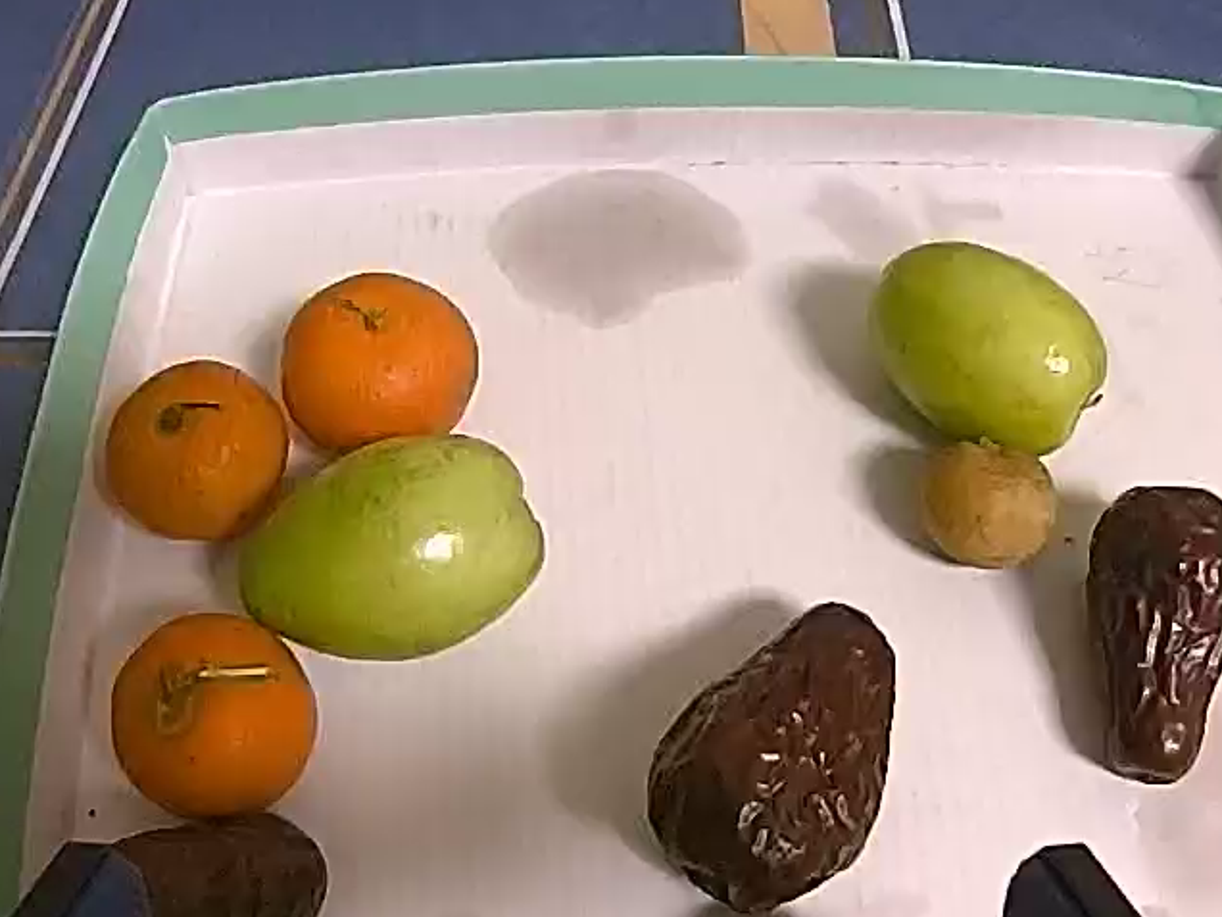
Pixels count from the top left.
> How long would the green fruit at x=406, y=546 be if I held it up to a ruler? I need it in mm. Leave out the unit.
51
> How broad is the green fruit at x=406, y=546? I need it in mm. Leave out the unit.
36
> Depth to the white tray, please. I need it in mm. Leave out the unit.
270
